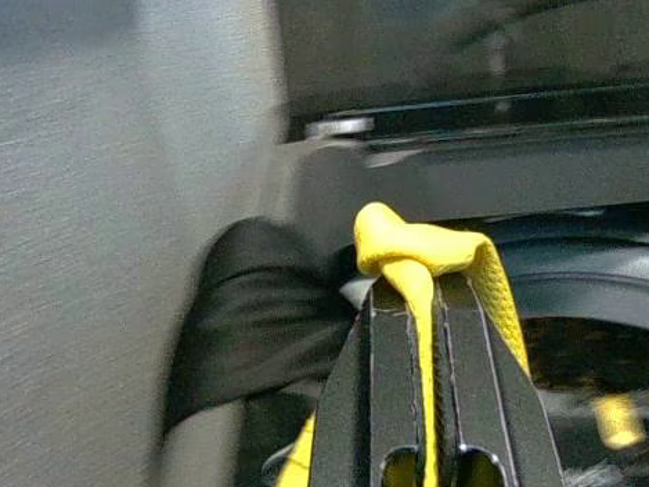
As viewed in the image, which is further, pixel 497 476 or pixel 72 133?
pixel 72 133

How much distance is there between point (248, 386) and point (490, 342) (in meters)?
0.135

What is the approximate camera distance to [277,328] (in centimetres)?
22.3

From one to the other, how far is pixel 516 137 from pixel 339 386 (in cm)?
40.7

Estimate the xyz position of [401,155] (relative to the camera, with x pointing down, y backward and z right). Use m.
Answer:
(-0.069, -0.440, 0.060)

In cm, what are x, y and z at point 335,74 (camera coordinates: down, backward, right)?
(-13.4, -44.0, 0.8)

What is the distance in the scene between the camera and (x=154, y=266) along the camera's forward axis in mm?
585

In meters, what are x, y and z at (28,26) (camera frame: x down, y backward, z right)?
(-0.149, -0.386, -0.204)

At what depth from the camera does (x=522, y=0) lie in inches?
16.61

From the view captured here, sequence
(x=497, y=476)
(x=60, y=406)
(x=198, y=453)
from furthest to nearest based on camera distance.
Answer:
(x=60, y=406)
(x=198, y=453)
(x=497, y=476)

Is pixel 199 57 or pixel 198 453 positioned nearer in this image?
pixel 198 453

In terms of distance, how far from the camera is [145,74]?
577mm

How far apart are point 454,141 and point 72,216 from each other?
303 millimetres

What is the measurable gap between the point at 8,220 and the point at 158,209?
244 millimetres

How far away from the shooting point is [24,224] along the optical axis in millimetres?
374

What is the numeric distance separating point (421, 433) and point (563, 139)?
426mm

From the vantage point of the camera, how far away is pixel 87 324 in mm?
454

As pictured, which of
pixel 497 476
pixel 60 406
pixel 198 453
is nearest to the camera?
pixel 497 476

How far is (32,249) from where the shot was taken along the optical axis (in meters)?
0.382

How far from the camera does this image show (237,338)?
0.721 feet

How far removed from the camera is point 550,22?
43.0cm

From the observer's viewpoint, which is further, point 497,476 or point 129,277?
point 129,277

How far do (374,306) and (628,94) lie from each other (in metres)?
0.436
